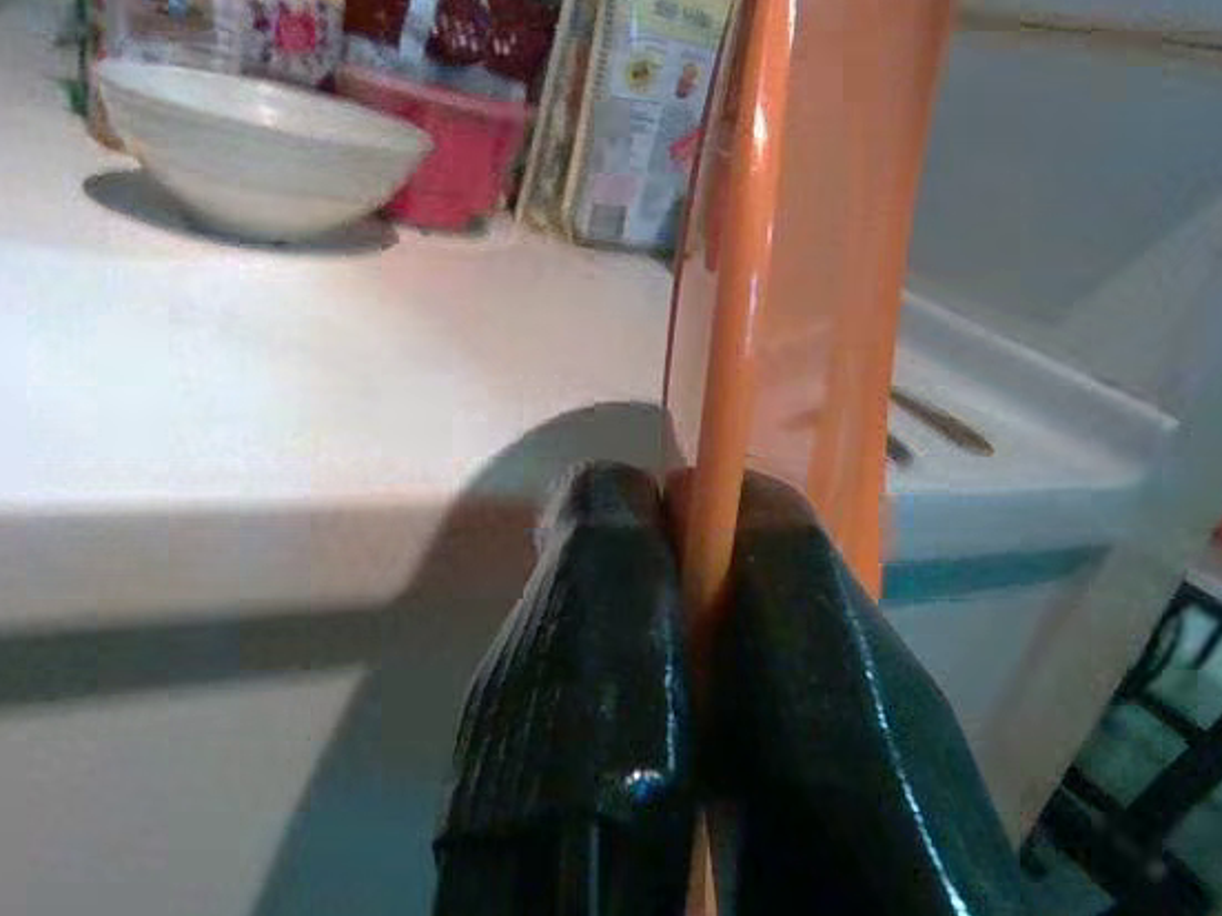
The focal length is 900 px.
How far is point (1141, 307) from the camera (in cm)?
44.2
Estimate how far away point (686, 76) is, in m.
0.58
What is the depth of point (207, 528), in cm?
22.3
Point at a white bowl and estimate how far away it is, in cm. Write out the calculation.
Pixel: (231, 176)
Opposite edges: (120, 136), (400, 184)
Size in pixels = √((400 - 120)² + (184 - 136)²) = 284 px
Real size ≈ 12.1 cm
Depth = focal length × real size / size in pixels = 900 × 12.1 / 284 = 38.3 cm
